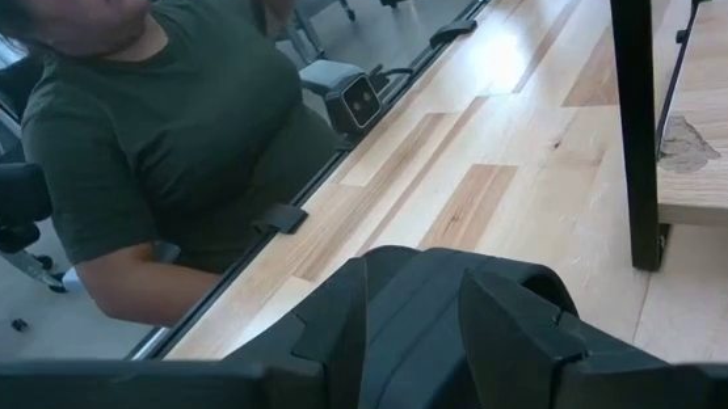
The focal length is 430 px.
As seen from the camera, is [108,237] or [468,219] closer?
[468,219]

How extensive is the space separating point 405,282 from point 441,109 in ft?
0.879

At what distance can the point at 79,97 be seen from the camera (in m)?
0.448

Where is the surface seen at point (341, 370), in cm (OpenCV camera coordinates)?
(-0.4, 2.7, 6.9)

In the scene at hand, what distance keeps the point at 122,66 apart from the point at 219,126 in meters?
0.121

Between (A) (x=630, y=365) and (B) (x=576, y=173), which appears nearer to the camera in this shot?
(A) (x=630, y=365)

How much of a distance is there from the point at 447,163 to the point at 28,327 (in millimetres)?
2920

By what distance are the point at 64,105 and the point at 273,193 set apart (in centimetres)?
23.3

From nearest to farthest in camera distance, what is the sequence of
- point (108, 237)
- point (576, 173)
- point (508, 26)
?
point (576, 173) → point (108, 237) → point (508, 26)

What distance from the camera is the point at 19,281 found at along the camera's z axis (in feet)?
9.641

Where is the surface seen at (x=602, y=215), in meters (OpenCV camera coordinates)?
(0.136, 0.006, 0.240)

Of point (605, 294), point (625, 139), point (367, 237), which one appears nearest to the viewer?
point (625, 139)

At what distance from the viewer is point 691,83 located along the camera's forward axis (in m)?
0.222

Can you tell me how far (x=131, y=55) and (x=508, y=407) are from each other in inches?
20.80

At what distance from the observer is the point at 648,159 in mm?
157

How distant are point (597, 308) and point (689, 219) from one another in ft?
0.186

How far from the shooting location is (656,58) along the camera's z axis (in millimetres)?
325

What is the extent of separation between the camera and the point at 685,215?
0.567 feet

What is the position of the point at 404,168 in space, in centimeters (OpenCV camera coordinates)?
(3.5, -3.1, 37.0)

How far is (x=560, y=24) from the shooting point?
1.460 feet

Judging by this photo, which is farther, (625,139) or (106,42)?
(106,42)

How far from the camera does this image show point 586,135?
296 mm

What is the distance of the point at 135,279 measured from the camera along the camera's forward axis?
444 mm
